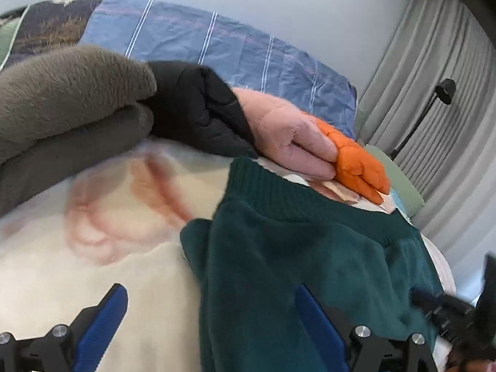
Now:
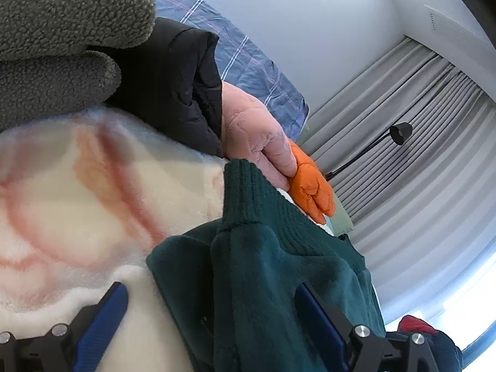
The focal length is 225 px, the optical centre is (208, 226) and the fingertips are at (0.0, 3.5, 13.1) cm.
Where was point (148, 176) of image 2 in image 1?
[186, 184]
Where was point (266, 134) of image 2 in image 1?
[287, 129]
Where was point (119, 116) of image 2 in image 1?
[162, 145]
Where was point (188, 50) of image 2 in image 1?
[189, 85]
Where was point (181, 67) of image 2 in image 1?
[188, 100]
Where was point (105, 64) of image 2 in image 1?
[137, 112]
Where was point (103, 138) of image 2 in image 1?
[150, 164]
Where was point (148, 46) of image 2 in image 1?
[165, 89]
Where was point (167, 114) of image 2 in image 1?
[195, 136]
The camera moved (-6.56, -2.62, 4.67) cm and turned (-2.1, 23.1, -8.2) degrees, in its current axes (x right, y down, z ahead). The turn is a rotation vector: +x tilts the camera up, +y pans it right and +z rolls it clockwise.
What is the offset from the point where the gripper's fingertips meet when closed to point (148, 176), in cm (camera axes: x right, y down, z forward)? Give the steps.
Same point in image 1: (186, 184)
Lens distortion: small
Without the rotation = (186, 184) rotated by (2.1, -23.1, 8.2) degrees = (93, 159)
Parallax in x = 93 - 148 = -55 px
Pixels from centre = 93 - 208 = -115 px
Depth = (focal length * move right - pixels from centre * move ahead) / parallax = (225 * (-6.56) - (-115) * 4.67) / (-55) = (-1476 - (-537.05)) / (-55) = -938.95 / (-55) = 17.1 cm
Right of the camera ≈ -4.8 cm
Down from the camera ≈ -4.0 cm
Offset = (right, down, depth) - fingertips = (-4.8, -4.0, 17.1) - (0.0, 3.5, 13.1) = (-4.8, -7.5, 4.0) cm
Would the fingertips close on that exact spot? no
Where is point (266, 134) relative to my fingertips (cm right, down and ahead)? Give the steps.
Same point in image 1: (287, 129)
Lens distortion: too large to triangulate
Estimated depth ≈ 29.8 cm
Right of the camera ≈ 8.3 cm
Down from the camera ≈ -13.3 cm
Offset = (right, down, depth) - fingertips = (8.3, -13.3, 29.8) - (0.0, 3.5, 13.1) = (8.3, -16.8, 16.7) cm
Would the fingertips close on that exact spot? no
